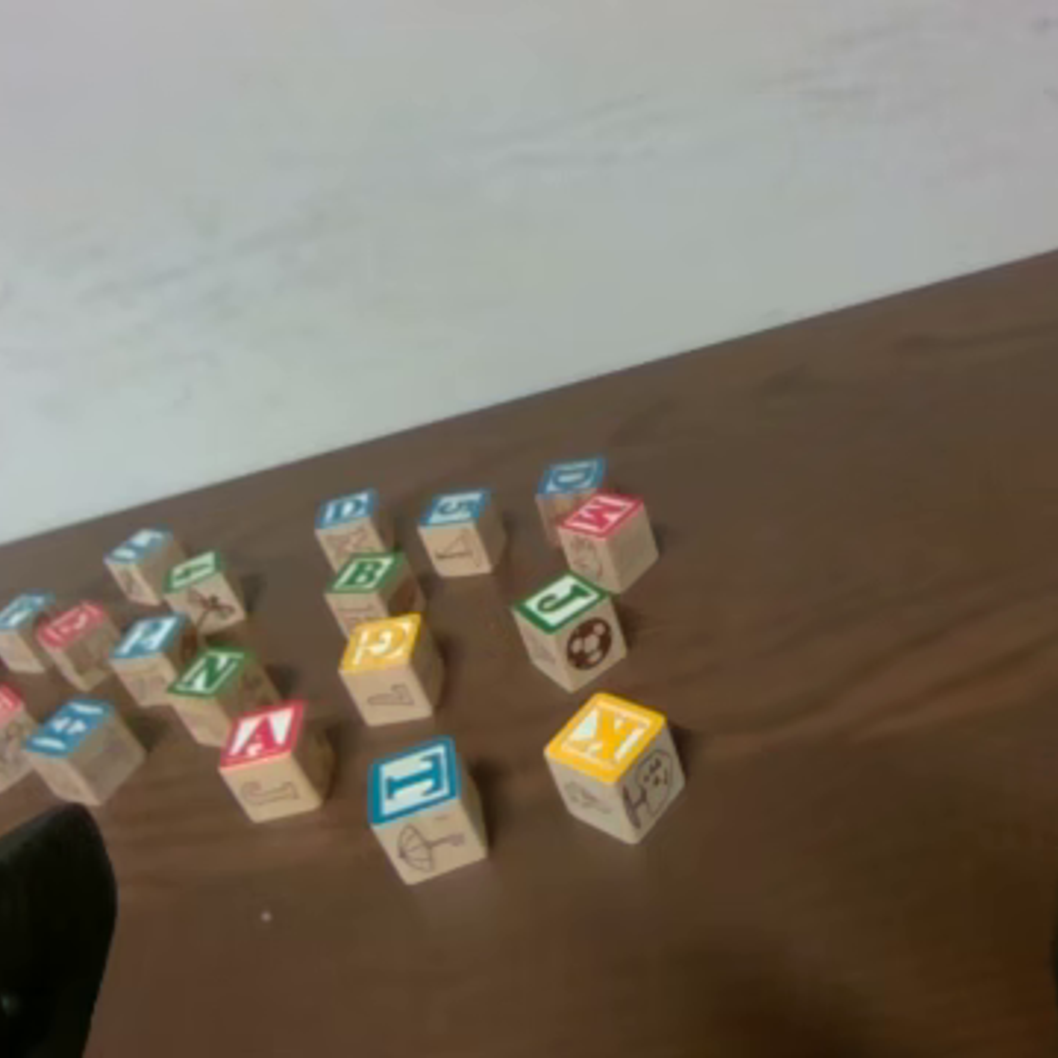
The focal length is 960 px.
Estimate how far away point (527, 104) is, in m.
0.538
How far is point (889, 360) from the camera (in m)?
0.530
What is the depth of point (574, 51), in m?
0.526
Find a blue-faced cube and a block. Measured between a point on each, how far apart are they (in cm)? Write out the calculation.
Blue-faced cube: at (86, 753), depth ≈ 38.7 cm
Block: at (615, 765), depth ≈ 29.1 cm
Offset across the image ≈ 21.1 cm
Depth offset = 38.7 − 29.1 = 9.6 cm
Straight-line distance = √(offset across the image² + depth offset²) = √(21.1² + 9.6²) = 23.2 cm
